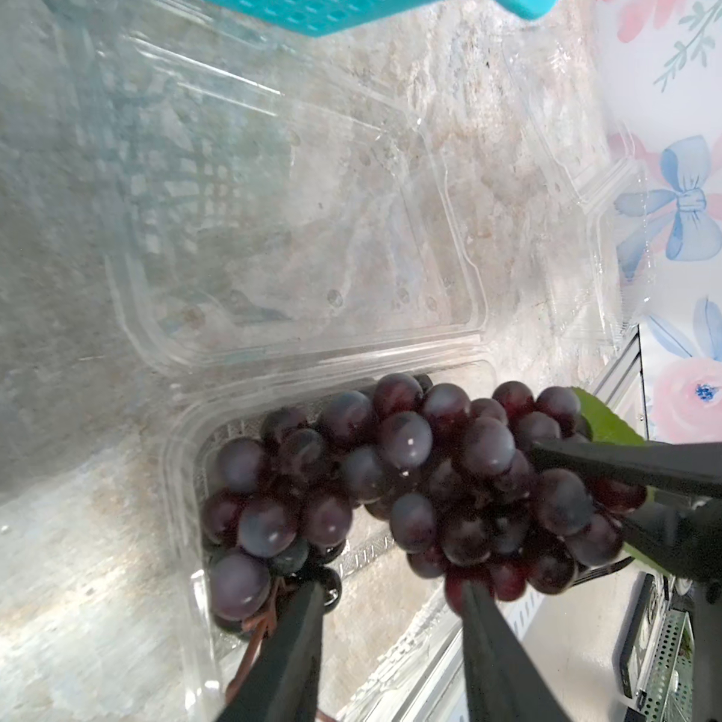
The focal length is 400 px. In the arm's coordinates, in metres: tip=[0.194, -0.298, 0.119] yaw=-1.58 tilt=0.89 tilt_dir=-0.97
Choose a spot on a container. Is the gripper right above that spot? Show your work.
Container: pixel (292, 272)
Going straight down, the gripper lands at: (276, 530)
Error right in the picture ≈ 0.035 m
Error up in the picture ≈ 0.092 m
Picture right, in the arm's axes = (cos(yaw), sin(yaw)) = (cos(-1.58), sin(-1.58)) = (-0.009, -1.000)
Picture up, in the arm's axes = (-sin(yaw), cos(yaw)) = (1.000, -0.009)
Move = error right * picture right + error up * picture up = 0.035 * (-0.009, -1.000) + 0.092 * (1.000, -0.009) = (0.092, -0.036) m
New position = tip + move = (0.194, -0.298) + (0.092, -0.036) = (0.286, -0.334) m
Length of the move = sqrt(0.092^2 + (-0.036)^2) = 0.099 m
Lined up (within 0.02 m)? 0.099 >= 0.02, so no
